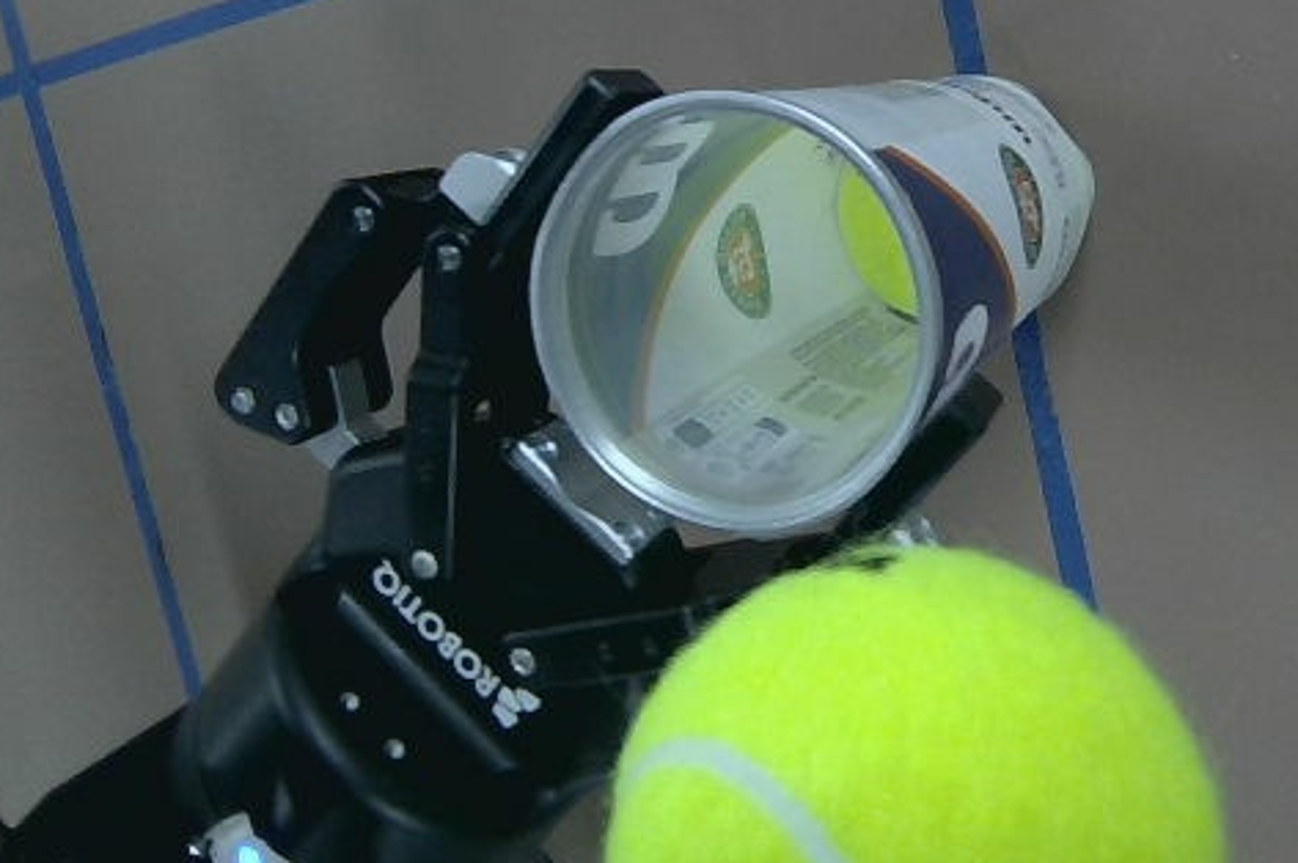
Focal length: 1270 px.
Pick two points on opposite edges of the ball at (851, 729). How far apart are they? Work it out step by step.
Actual size ≈ 5.6 cm
Opposite edges: (631, 729), (1189, 729)
Size in the image = 1189 - 631 = 558 px
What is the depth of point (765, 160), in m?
0.276
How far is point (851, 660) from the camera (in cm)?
11.8
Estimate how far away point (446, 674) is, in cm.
23.2
